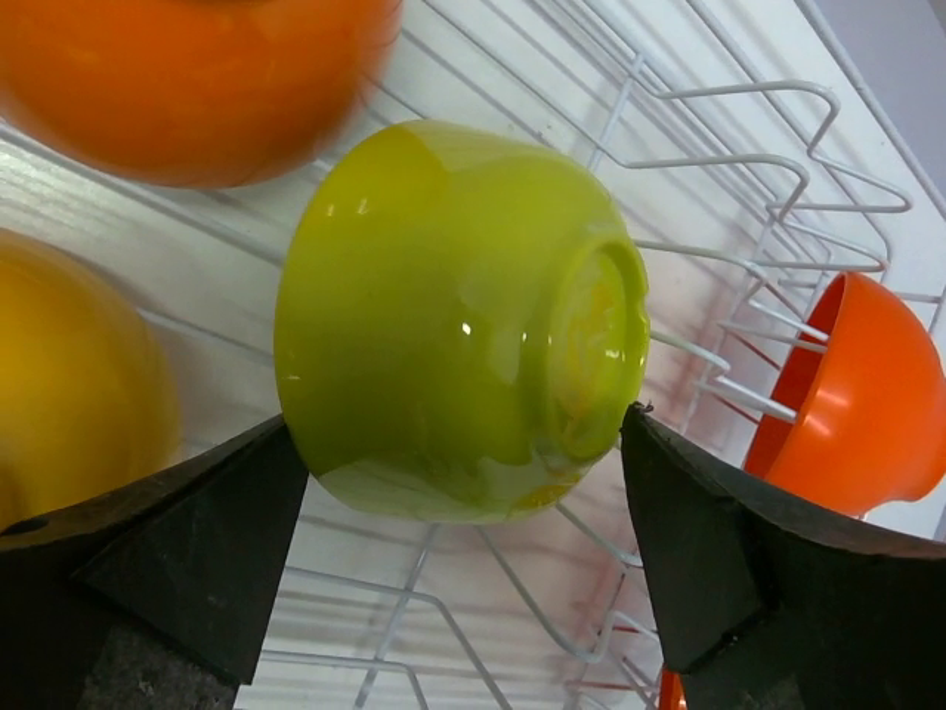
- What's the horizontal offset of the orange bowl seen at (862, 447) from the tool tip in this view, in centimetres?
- I'd say 14.0cm to the right.
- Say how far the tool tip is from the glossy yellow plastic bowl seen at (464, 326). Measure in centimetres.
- I estimate 4.7cm.
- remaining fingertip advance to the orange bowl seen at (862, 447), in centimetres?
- Estimated 2.5cm.
